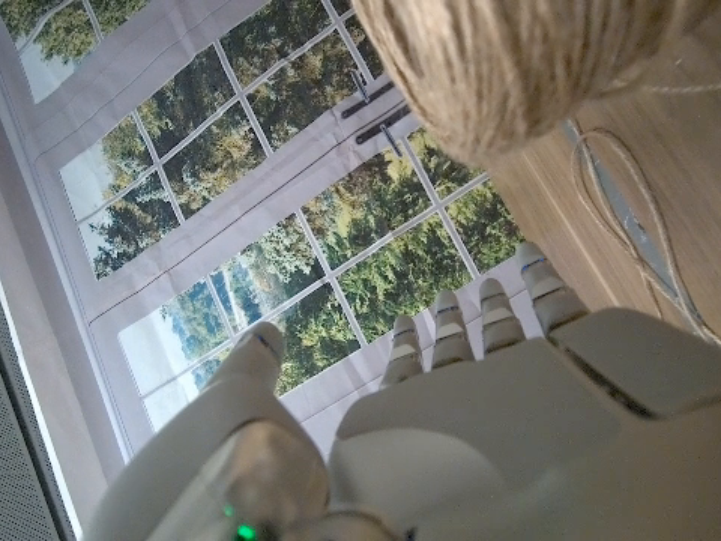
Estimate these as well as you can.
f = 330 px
[request] What's the camera's distance to the point at <586, 283>?
1) 21 centimeters 2) 33 centimeters 3) 52 centimeters 4) 81 centimeters
[reply] 2
[request] distance from camera to the point at <68, 160>?
1) 71 centimeters 2) 139 centimeters
[reply] 1
[request] How far does the point at <457, 114> sit from the point at <39, 36>?
1) 48 centimeters 2) 105 centimeters
[reply] 2
[request] Please identify which of the point at <39, 36> and the point at <256, 59> is nearest the camera.
1) the point at <256, 59> 2) the point at <39, 36>
[reply] 1
